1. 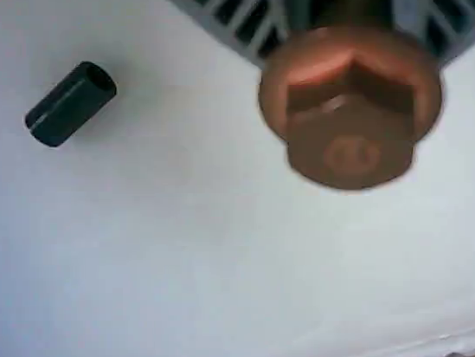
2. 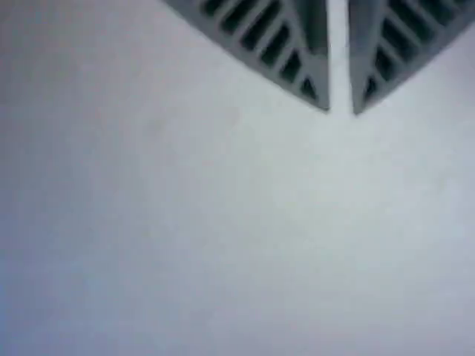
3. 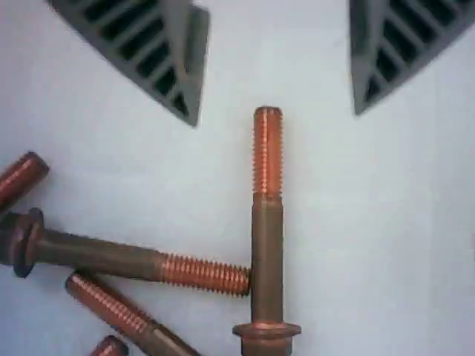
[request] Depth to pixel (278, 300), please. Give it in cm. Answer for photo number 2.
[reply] 17 centimetres
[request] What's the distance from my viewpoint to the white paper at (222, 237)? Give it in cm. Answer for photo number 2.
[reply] 18 centimetres
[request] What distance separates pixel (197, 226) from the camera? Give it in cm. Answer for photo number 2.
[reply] 18 centimetres
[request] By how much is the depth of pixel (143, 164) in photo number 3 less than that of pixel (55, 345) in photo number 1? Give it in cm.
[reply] 5 centimetres
